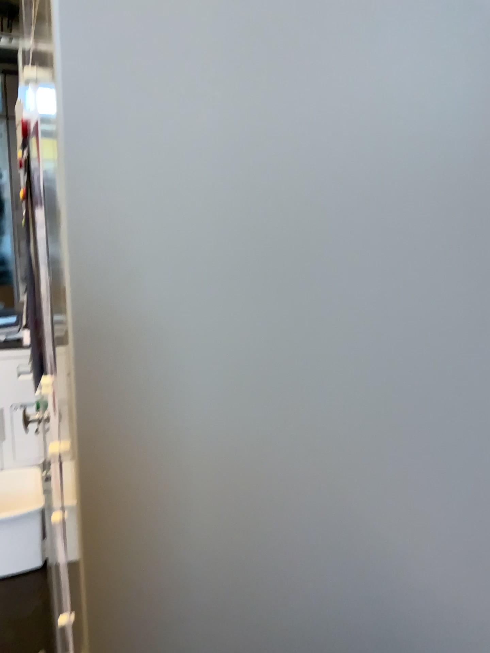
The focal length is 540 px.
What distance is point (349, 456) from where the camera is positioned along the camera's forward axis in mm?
325

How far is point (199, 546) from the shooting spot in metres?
0.30

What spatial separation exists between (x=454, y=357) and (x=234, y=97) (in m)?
0.20

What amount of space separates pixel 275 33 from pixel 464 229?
16 centimetres

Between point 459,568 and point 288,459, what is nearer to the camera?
point 288,459

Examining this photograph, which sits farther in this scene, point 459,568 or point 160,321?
point 459,568

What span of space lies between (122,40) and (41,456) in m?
2.74

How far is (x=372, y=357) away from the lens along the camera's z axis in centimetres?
32

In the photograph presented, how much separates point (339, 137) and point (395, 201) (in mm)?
49

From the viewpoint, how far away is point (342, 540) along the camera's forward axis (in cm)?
34

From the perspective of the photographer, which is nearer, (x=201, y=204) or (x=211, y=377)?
(x=201, y=204)

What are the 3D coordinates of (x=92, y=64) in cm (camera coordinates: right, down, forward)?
(-7, -11, 23)

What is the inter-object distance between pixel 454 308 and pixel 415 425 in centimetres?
8

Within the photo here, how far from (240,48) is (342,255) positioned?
0.11 m

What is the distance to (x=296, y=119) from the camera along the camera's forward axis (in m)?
0.27

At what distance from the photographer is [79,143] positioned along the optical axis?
0.79 feet

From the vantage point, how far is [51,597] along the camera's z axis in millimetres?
2064

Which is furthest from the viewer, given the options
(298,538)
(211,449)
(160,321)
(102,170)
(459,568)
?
(459,568)

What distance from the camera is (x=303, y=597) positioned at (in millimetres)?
332

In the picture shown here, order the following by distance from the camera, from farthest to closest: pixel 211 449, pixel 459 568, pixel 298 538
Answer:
pixel 459 568, pixel 298 538, pixel 211 449

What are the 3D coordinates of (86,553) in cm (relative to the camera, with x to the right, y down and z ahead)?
(-8, 12, 28)

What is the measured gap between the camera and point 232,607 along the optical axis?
31cm

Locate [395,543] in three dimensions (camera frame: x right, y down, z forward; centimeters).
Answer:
(10, 15, 35)
